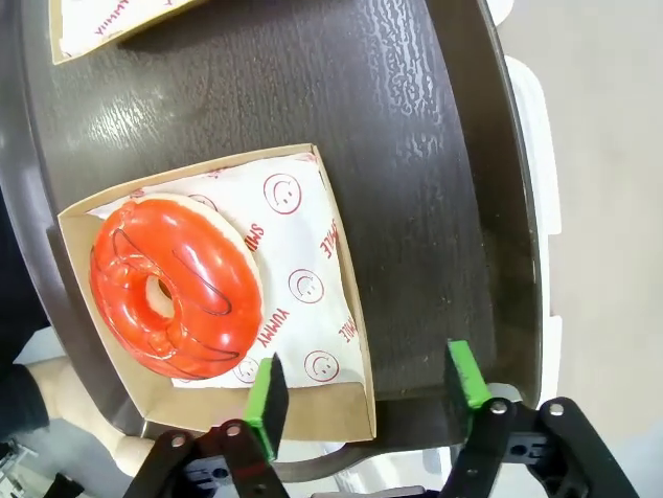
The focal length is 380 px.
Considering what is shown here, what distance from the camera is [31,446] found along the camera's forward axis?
251.0cm

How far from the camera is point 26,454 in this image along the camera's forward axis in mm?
2597

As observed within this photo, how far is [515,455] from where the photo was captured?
0.09 metres

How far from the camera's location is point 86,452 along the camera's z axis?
2.35 m

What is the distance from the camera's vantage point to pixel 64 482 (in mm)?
2608

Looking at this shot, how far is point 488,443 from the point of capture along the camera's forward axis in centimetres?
8.5
